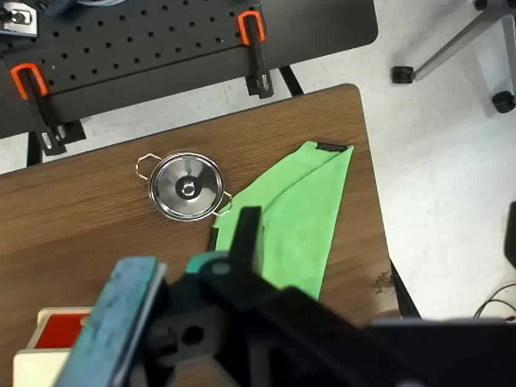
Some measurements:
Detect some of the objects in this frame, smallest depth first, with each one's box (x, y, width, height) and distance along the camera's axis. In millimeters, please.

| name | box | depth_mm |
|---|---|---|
| orange black clamp | [10, 63, 57, 93] | 524 |
| orange black clamp | [237, 10, 37, 89] | 570 |
| silver metal pot | [136, 153, 96, 68] | 640 |
| green cloth | [214, 142, 139, 157] | 691 |

